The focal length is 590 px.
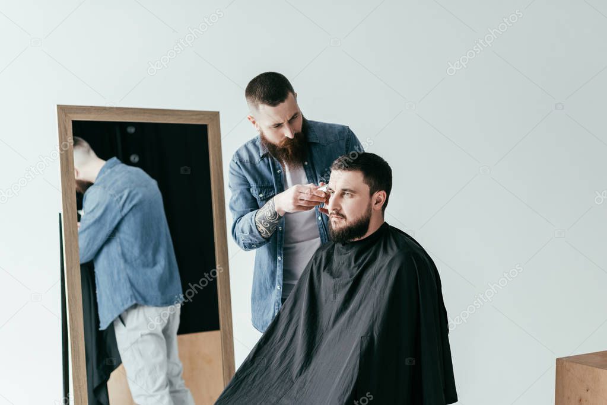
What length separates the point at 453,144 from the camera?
3.24 metres

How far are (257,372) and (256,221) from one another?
627 mm

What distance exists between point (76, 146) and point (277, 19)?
1150mm

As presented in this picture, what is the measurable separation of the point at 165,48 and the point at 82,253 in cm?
100

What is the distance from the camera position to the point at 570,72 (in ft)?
11.1

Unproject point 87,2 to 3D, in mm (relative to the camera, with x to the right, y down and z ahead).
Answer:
(-948, -880, 2607)

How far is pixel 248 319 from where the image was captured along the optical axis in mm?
2855

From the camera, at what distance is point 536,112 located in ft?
11.0

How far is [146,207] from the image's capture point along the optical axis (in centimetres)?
258

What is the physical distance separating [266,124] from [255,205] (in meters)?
0.37

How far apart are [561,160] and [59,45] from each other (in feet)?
8.83

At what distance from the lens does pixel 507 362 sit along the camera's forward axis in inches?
131

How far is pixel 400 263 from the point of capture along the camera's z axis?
2.22m

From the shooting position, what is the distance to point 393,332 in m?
2.14

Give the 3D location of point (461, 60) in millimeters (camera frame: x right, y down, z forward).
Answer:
(863, -773, 3238)

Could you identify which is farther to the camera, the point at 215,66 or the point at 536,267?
the point at 536,267

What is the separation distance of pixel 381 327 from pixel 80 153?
142cm

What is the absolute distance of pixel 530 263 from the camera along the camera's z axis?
336 cm

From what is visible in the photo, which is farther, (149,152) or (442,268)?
(442,268)

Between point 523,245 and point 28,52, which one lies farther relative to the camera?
point 523,245

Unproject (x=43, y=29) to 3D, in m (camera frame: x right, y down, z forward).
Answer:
(-1.11, -0.74, 2.53)
